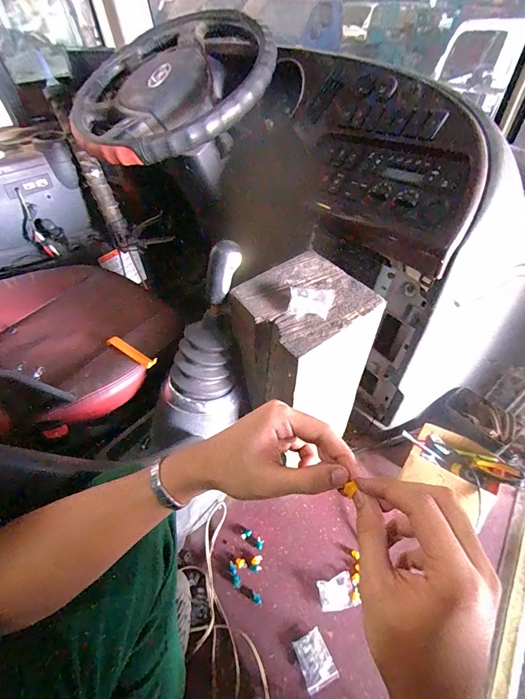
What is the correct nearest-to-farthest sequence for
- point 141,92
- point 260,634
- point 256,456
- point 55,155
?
1. point 256,456
2. point 260,634
3. point 141,92
4. point 55,155

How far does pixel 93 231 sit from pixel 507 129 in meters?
1.256

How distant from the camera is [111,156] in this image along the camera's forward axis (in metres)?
0.700

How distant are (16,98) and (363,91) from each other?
134.5cm

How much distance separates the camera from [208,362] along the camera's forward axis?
628 mm

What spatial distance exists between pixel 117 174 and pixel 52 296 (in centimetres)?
40.7

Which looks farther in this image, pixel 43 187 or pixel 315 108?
pixel 43 187

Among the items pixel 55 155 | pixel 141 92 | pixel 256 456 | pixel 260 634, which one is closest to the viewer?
pixel 256 456

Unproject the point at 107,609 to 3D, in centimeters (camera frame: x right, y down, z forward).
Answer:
(-17.0, 28.5, 36.5)

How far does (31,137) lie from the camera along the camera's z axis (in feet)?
3.395

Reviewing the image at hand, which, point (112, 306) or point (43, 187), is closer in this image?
point (112, 306)

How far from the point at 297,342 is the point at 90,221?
986 millimetres

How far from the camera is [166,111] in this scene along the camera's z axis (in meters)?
0.761

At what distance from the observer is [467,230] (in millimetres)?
531

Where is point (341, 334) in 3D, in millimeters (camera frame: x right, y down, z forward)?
(123, -24, 534)

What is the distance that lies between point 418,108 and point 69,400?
2.700 feet

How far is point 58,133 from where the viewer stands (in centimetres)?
103.7

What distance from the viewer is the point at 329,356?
56.0cm

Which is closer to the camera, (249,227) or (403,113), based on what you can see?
(403,113)

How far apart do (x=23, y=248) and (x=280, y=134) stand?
847 millimetres

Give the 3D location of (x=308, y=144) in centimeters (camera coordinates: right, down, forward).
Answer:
(10.9, -49.1, 82.2)

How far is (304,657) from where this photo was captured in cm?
60.2

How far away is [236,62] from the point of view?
3.019 feet
